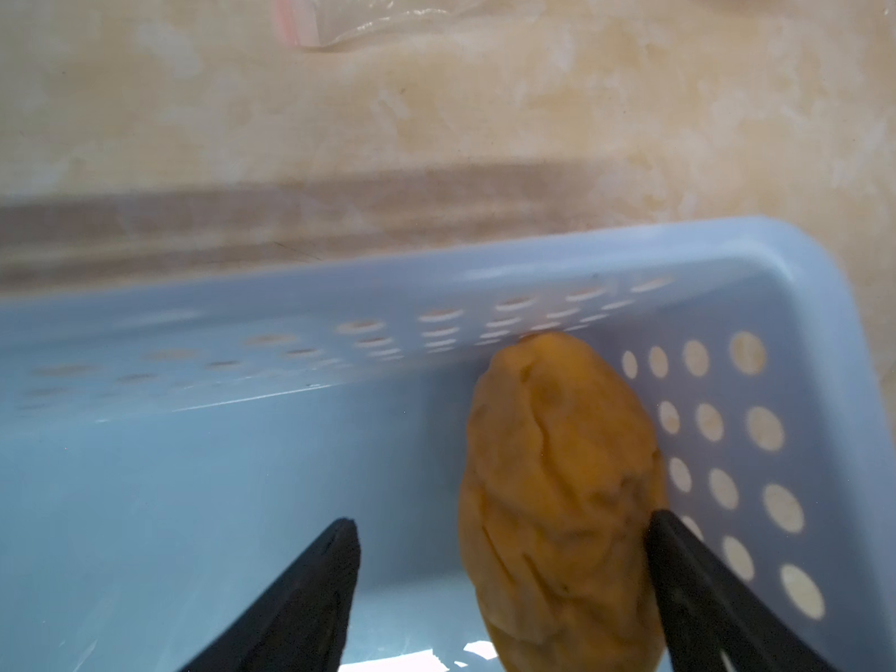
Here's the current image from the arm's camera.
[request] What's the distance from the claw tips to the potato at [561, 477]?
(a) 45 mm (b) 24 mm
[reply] b
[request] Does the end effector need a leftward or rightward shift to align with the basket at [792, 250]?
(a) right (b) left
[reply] a
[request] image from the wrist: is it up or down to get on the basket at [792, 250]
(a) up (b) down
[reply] a
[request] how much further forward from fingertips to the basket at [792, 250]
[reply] 5 mm.
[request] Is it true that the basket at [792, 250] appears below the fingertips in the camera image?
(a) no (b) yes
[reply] a
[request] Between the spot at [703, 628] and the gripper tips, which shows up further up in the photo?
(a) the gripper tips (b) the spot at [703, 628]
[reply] a
